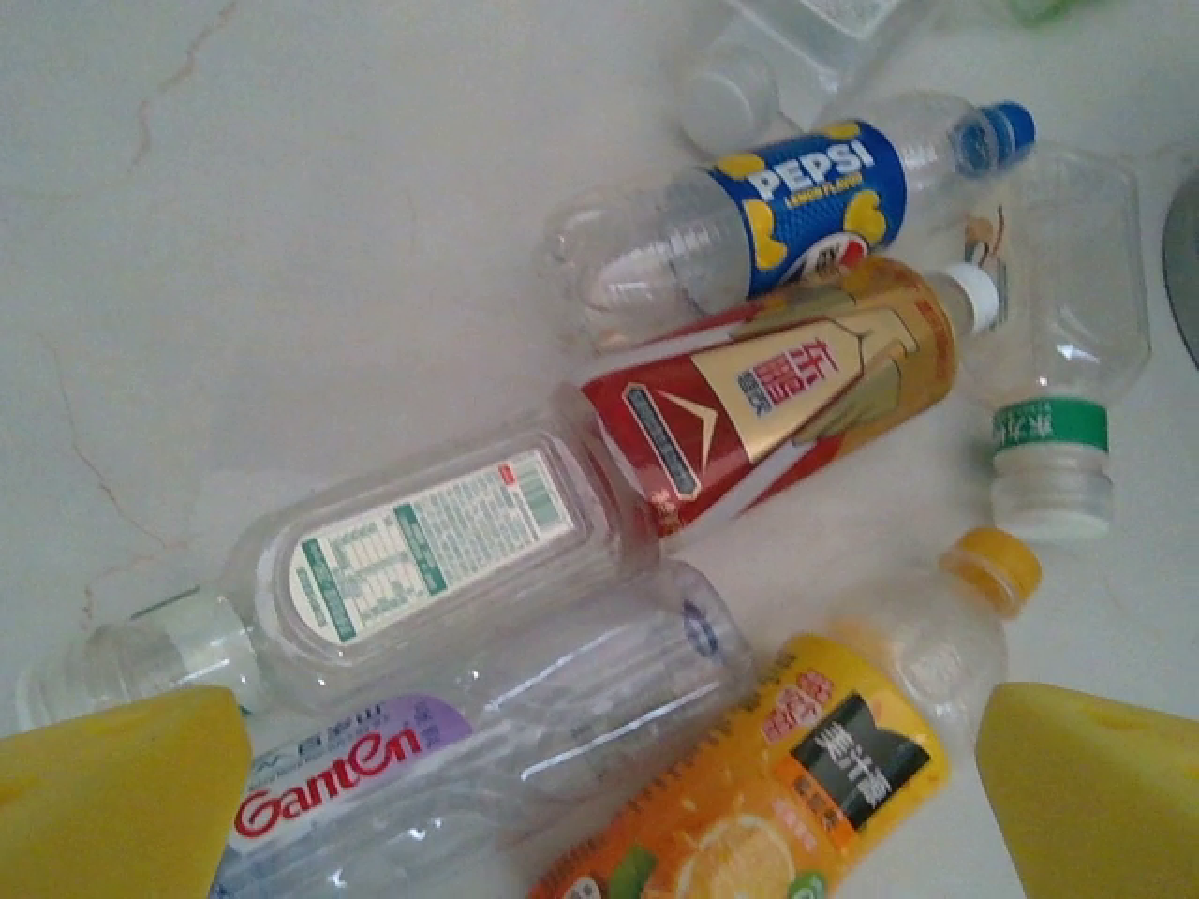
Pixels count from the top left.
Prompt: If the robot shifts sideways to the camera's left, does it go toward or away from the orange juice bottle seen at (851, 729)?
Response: away from

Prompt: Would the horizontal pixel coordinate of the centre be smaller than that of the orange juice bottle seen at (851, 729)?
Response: yes

